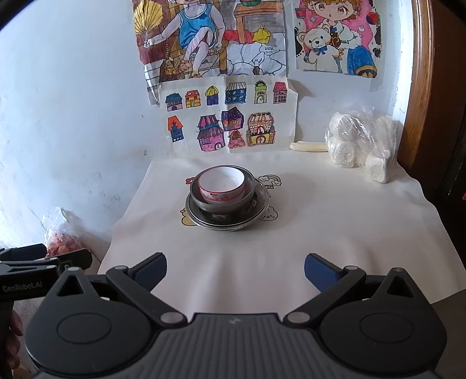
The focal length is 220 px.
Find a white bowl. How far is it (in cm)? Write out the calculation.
Location: (220, 183)
Edge pixels: (198, 184), (244, 184)
Size in the image = 244 − 198 = 46 px
Physical size ≈ 8.3 cm
Depth = focal length × physical size ÷ size in the image = 220 × 8.3 ÷ 46 = 39.7 cm
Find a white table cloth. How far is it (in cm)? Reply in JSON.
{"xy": [327, 211], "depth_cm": 41.1}
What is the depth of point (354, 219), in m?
0.386
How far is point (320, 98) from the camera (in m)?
0.504
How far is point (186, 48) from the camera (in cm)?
42.1
